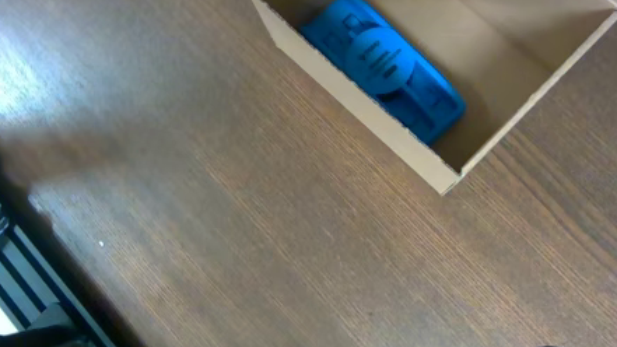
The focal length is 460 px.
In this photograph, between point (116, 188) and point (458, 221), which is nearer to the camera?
point (458, 221)

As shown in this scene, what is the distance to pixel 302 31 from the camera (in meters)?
0.392

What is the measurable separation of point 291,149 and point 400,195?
0.099m

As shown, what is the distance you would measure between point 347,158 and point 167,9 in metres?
0.223

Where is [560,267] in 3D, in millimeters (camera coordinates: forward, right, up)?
(338, 192, -72)

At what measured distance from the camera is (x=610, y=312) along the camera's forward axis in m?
0.327

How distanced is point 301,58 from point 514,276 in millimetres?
237

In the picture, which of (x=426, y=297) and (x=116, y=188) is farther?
(x=116, y=188)

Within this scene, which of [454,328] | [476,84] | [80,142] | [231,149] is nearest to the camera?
[454,328]

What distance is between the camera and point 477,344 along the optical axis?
0.339 m

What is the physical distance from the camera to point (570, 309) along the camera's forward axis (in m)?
0.332

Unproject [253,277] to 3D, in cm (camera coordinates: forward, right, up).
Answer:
(37.7, -4.6, -8.8)

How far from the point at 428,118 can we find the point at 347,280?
143 millimetres

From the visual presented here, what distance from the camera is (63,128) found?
0.431 metres

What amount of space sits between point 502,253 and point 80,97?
0.399 metres

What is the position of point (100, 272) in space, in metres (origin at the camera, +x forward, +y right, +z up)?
(0.401, -0.186, -0.088)

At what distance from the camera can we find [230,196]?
392 millimetres

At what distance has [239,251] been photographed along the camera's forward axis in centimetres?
38.3

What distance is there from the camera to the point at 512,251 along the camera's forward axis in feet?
1.136

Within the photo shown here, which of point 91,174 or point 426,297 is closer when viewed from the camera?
point 426,297

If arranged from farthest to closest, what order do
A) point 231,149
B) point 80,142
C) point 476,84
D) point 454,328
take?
point 80,142 > point 231,149 > point 476,84 > point 454,328

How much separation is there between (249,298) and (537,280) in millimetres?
228

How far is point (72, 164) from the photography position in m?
0.423
